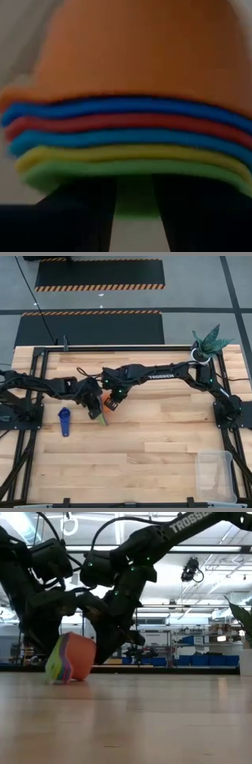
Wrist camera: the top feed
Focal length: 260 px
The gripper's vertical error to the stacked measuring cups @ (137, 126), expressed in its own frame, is 1in up.
